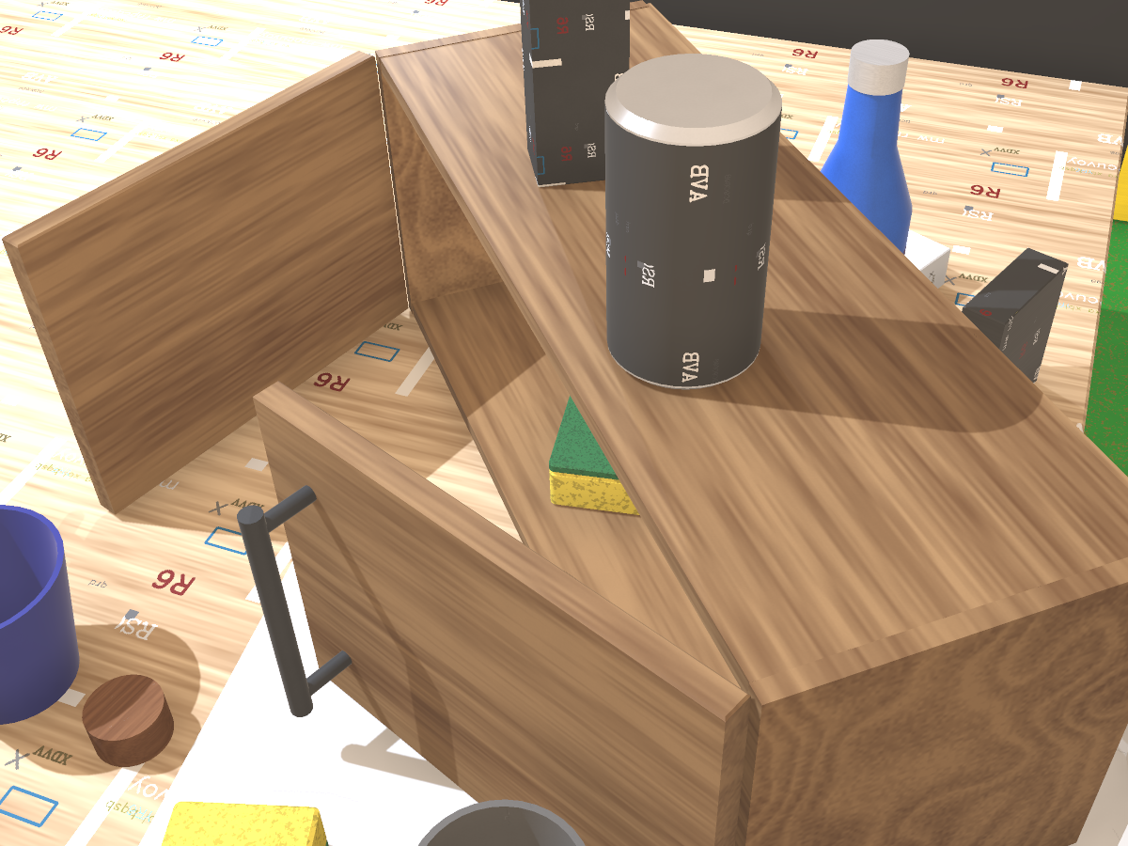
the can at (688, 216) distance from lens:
488 millimetres
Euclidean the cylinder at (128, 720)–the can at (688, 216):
372 millimetres
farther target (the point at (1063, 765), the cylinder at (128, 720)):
the cylinder at (128, 720)
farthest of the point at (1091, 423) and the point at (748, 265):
the point at (1091, 423)
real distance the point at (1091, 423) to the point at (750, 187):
1447 millimetres
